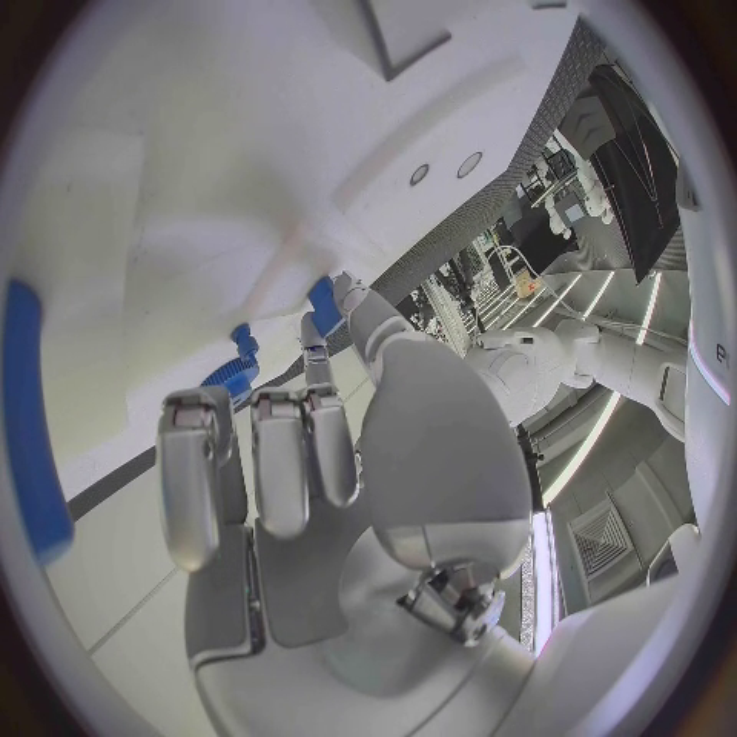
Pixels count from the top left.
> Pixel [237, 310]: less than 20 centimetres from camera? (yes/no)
yes
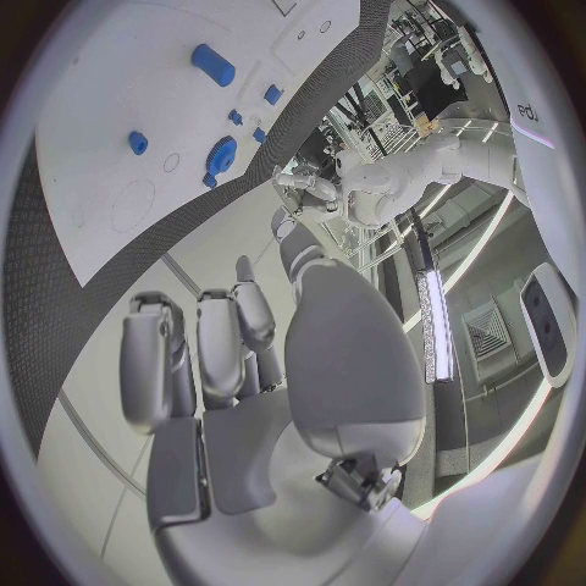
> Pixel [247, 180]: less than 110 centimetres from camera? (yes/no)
yes
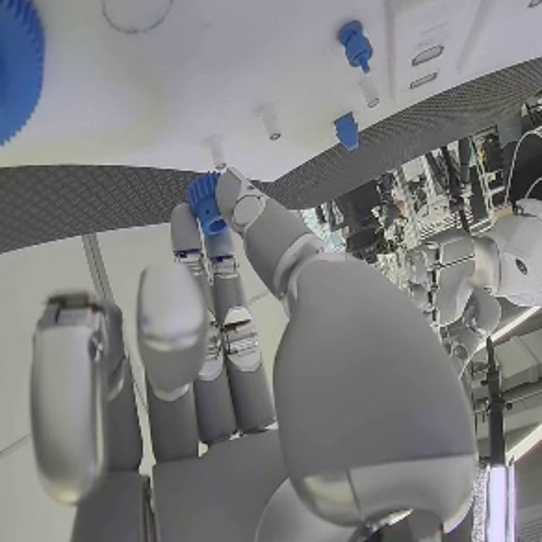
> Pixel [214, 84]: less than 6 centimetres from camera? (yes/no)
no
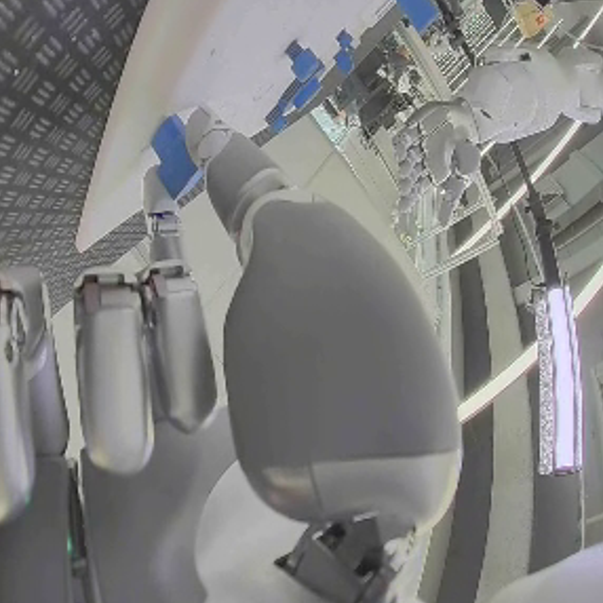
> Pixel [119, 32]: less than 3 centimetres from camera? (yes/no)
no
